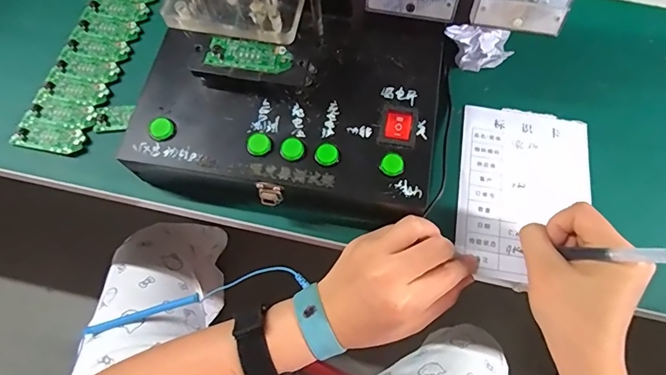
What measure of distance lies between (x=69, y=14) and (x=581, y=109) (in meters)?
0.479

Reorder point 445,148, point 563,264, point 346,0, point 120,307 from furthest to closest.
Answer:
point 120,307 > point 445,148 > point 346,0 > point 563,264

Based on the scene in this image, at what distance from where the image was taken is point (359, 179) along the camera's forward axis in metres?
0.301

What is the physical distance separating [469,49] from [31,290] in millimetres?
1021

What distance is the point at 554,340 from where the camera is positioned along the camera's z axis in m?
0.282

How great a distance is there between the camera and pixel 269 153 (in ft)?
1.007

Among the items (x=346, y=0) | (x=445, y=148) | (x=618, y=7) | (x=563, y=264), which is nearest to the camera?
(x=563, y=264)

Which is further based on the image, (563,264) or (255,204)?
(255,204)

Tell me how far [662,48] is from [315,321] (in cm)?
39.6

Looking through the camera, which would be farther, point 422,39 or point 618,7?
point 618,7

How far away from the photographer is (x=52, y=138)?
362 millimetres

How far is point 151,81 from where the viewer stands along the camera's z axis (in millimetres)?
327

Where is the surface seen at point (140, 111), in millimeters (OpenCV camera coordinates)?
(-139, -56, 319)

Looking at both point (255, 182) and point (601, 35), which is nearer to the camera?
point (255, 182)

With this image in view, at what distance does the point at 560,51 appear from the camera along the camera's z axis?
15.11 inches

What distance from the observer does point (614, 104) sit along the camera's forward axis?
36.9cm

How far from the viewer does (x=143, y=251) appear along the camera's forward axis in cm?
60.0

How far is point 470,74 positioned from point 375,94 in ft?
0.381

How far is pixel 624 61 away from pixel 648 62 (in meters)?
0.023

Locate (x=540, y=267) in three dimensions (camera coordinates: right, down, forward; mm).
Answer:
(141, 54, 292)

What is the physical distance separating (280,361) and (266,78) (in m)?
0.205

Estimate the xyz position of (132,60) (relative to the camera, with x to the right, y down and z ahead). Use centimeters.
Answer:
(-17.9, -11.4, 39.2)

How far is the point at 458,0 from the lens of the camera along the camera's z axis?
0.299 m
